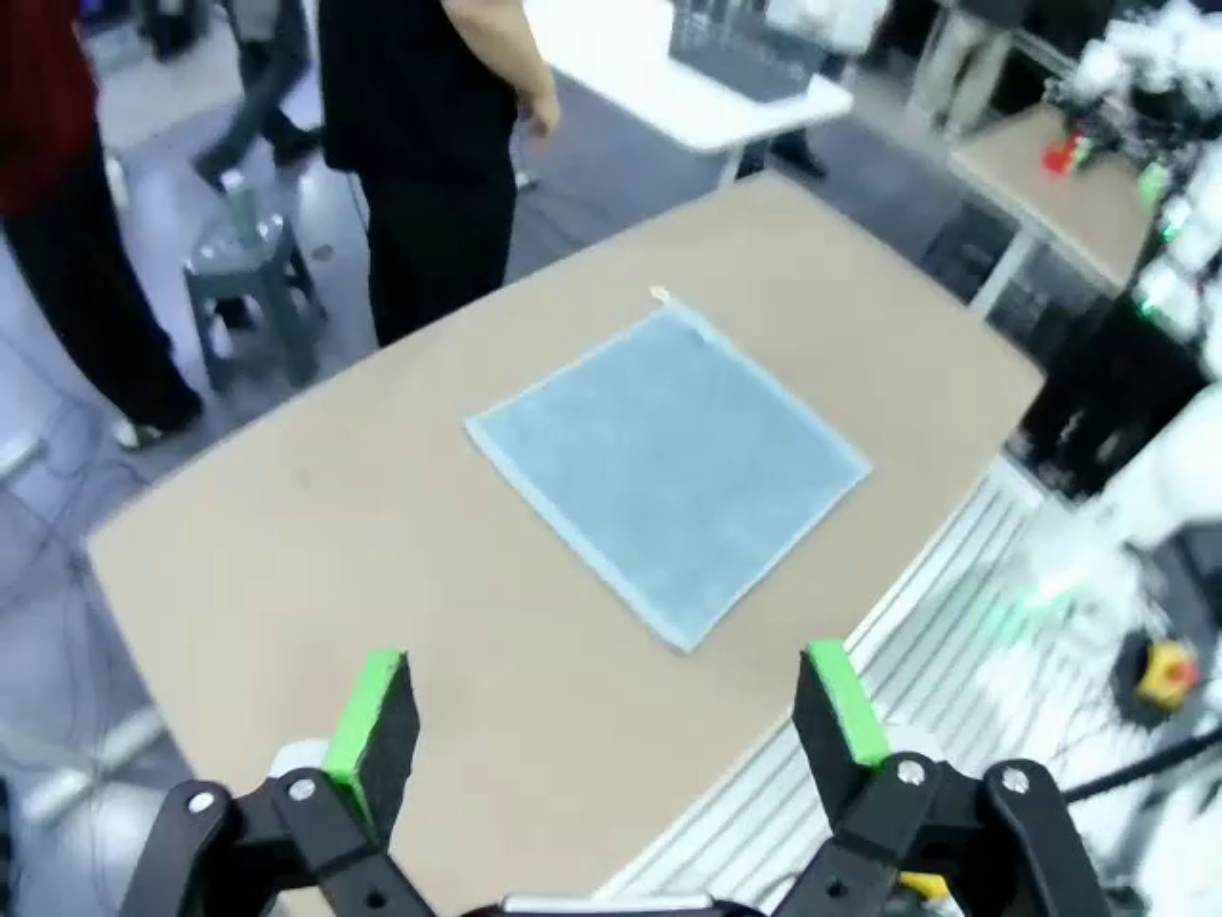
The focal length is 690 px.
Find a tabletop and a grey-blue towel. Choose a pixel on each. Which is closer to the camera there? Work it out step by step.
Tabletop: pixel (384, 554), depth ≈ 64.7 cm
Grey-blue towel: pixel (669, 461), depth ≈ 75.2 cm
Depths: 64.7 < 75.2
Closer: tabletop
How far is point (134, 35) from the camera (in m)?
2.469
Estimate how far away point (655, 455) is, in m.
0.754
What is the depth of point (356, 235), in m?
2.103
